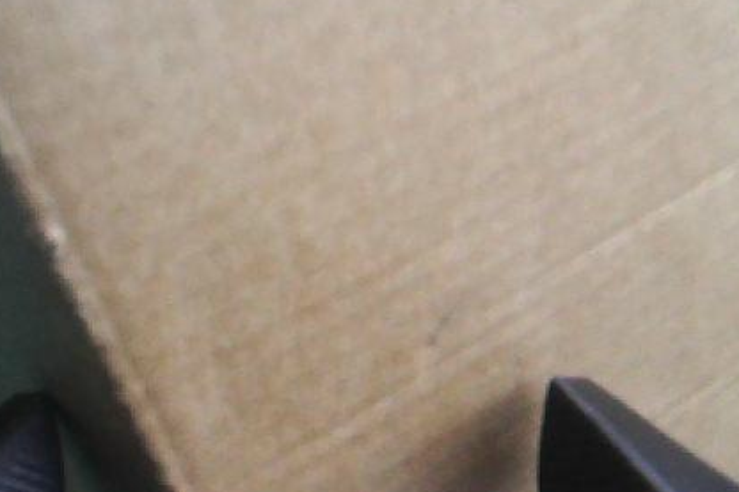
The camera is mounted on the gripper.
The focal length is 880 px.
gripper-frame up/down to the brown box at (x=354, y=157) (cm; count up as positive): 4.3
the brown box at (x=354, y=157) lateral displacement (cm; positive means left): -0.5
